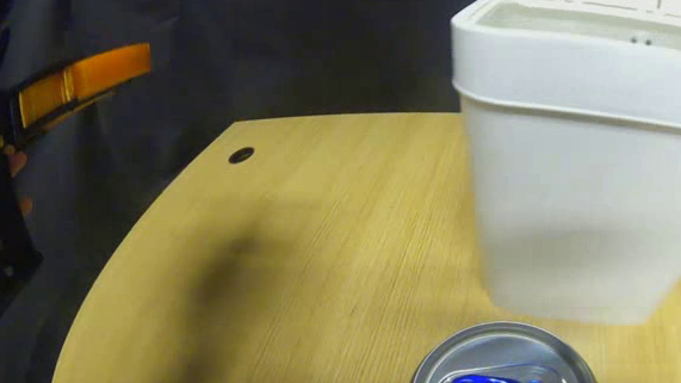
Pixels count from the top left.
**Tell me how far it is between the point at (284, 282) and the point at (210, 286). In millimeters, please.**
90 millimeters

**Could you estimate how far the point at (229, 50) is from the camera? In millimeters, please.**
584 millimeters

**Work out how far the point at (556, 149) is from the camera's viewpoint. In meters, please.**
0.143 meters

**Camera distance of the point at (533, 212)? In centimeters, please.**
17.5 centimeters

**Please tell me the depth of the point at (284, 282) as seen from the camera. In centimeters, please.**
34.3 centimeters

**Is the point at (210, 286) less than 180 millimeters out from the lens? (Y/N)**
N

